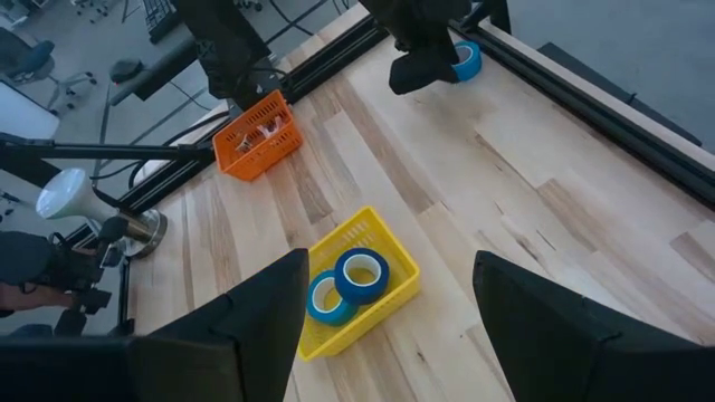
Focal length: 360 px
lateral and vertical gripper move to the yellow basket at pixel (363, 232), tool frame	Left by 0.4 cm, down by 13.5 cm.
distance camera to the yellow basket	44.4 cm.
